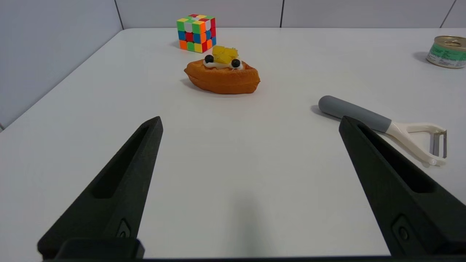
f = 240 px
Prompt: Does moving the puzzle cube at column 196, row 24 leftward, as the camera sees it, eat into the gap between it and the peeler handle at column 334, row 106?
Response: No.

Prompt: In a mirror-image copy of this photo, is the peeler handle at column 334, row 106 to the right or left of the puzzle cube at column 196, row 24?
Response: Left.

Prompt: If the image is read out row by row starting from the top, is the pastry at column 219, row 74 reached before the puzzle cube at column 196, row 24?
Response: No.

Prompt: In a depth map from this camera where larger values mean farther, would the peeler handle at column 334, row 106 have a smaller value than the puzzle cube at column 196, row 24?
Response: Yes.

